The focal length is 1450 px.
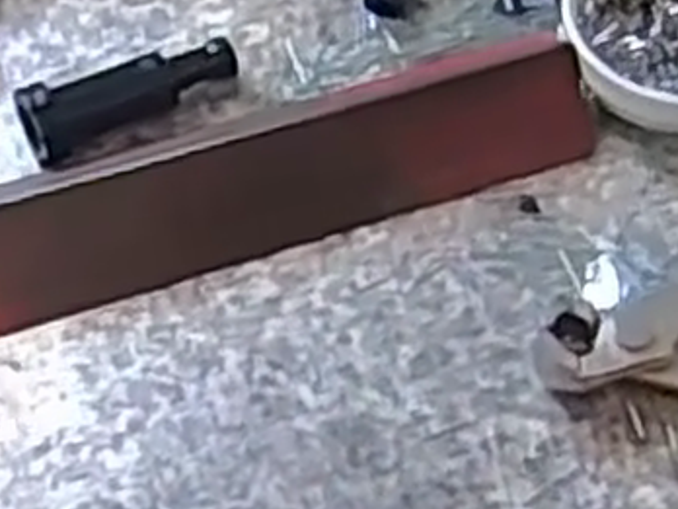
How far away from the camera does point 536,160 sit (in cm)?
44.7

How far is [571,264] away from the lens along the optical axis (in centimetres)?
42.6

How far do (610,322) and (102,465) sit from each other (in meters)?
0.142

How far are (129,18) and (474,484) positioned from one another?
0.197 meters

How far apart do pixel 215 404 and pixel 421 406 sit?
5.6 centimetres

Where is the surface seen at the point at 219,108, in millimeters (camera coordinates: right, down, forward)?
(-37, -46, 461)

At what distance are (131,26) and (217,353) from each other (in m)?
0.127

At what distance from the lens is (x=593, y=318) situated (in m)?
0.400

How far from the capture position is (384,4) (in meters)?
0.473

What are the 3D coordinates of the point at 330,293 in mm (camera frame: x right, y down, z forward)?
(-2, 11, 423)

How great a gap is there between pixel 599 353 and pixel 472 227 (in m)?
0.063

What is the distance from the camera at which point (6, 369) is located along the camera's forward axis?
41.2cm

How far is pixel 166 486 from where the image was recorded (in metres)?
0.392

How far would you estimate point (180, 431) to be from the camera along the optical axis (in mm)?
400

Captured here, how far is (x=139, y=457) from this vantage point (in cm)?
39.7

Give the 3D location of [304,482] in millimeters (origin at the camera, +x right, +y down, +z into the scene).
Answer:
(-9, 60, 391)

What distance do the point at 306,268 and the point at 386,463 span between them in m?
0.066

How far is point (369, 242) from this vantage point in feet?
1.421
